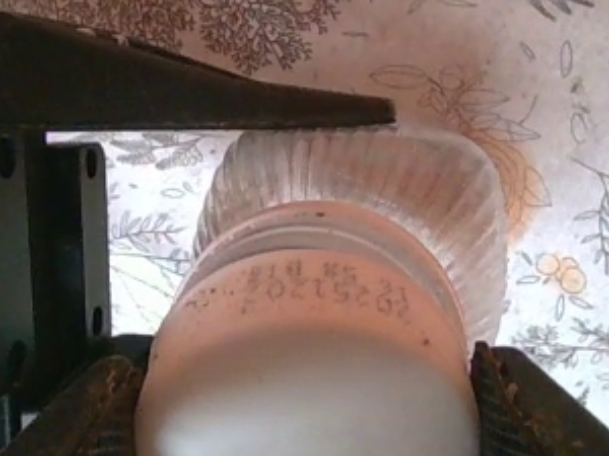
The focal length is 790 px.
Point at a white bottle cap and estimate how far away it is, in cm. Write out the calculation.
Location: (309, 384)
Edge pixels: (137, 414), (476, 414)
Apparent size = 476 - 137 = 339 px
Real size ≈ 4.0 cm
Distance = focal length · real size / apparent size = 790 · 4.0 / 339 = 9.3 cm
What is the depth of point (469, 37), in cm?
28.2
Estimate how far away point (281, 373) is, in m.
0.090
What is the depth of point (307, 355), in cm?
9.0
